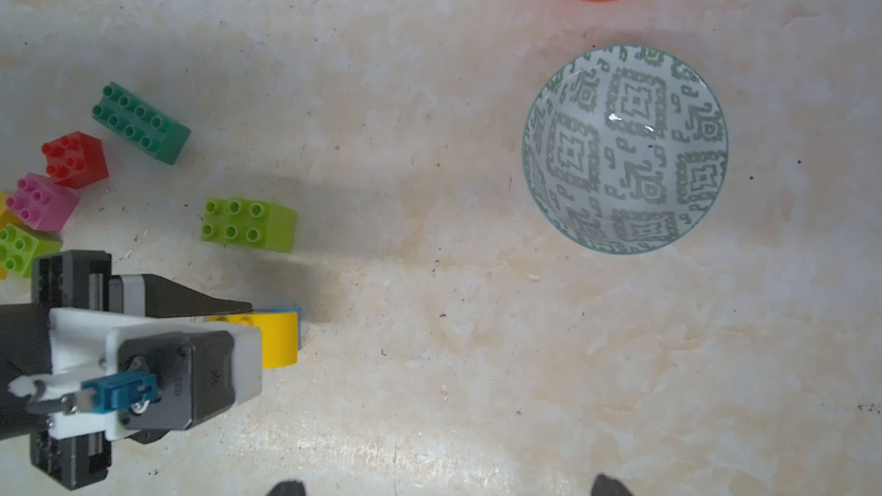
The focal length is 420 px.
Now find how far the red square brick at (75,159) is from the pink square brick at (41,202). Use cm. 4.1 cm
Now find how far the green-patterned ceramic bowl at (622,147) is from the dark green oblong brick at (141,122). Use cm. 35.3 cm
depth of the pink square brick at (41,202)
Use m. 0.319 m
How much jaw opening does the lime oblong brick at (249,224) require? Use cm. 3.1 cm
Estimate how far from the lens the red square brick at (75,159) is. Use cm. 31.7 cm
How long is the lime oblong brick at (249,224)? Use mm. 67 mm
